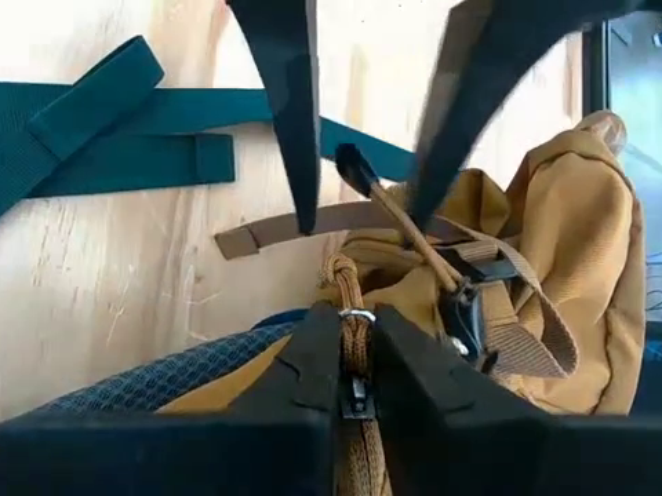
Question: What's the z-distance of point (415, 342) from the camera?
Answer: about 8.2 centimeters

Question: What's the z-distance of point (186, 31) from the camera?
Answer: about 23.6 centimeters

Question: What's the z-distance of point (208, 244) from the camera?
Answer: about 23.4 centimeters

Question: What's the z-distance of point (229, 55) from the camera?
Answer: about 25.0 centimeters

Question: What's the z-distance of point (134, 299) from the camera?
Answer: about 21.0 centimeters

